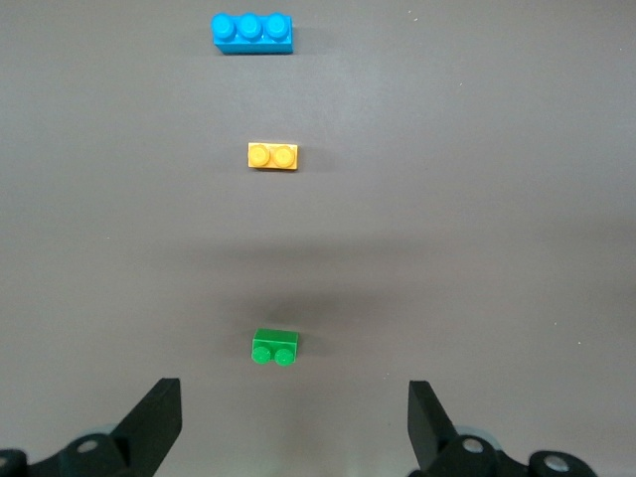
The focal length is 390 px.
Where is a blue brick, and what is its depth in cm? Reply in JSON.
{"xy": [252, 33], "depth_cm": 45.0}
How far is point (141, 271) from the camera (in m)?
0.56
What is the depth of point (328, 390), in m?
0.60
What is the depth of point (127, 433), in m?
0.12
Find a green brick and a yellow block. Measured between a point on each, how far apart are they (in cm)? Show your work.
Green brick: at (273, 346), depth ≈ 54.4 cm
Yellow block: at (272, 156), depth ≈ 49.0 cm
Gap in the image plane ≈ 25.6 cm
Depth gap = 54.4 − 49.0 = 5.4 cm
Total distance = √(gap in the image plane² + depth gap²) = √(25.6² + 5.4²) = 26.2 cm
